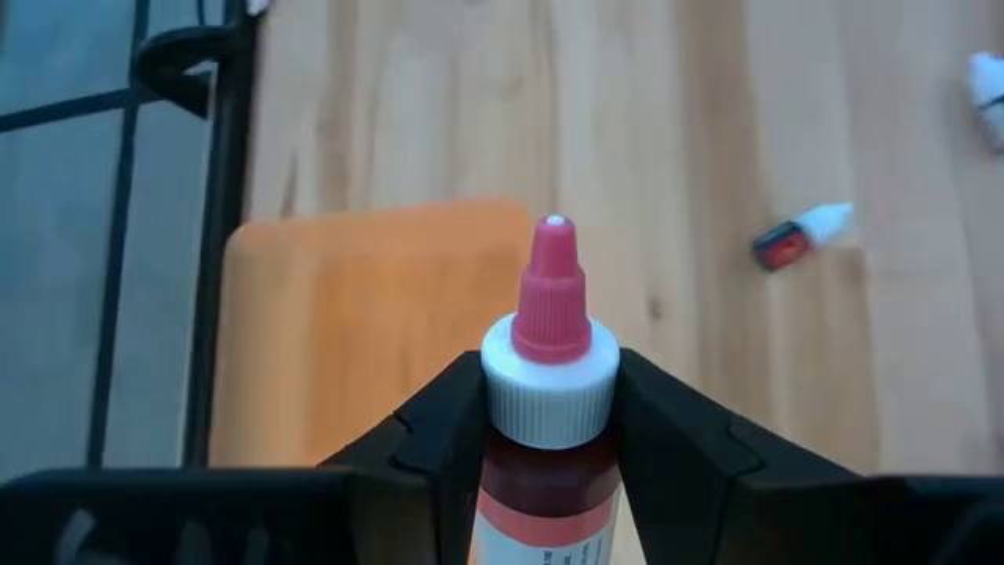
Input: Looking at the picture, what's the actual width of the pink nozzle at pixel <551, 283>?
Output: roughly 1.2 centimetres
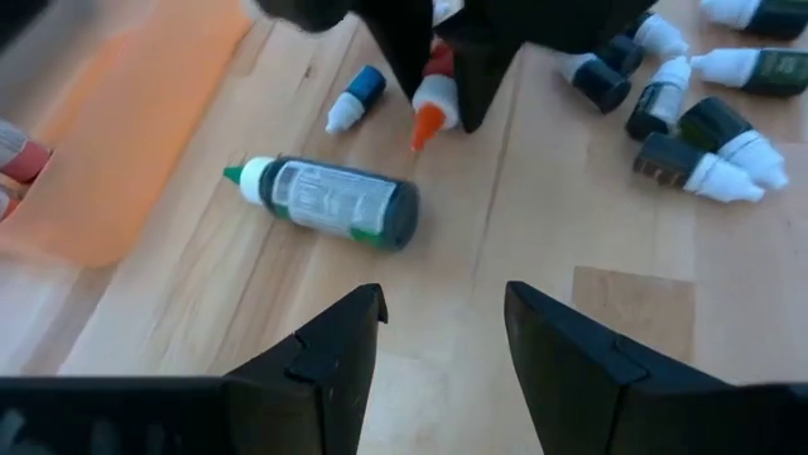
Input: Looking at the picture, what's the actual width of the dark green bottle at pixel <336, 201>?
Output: roughly 3.2 centimetres
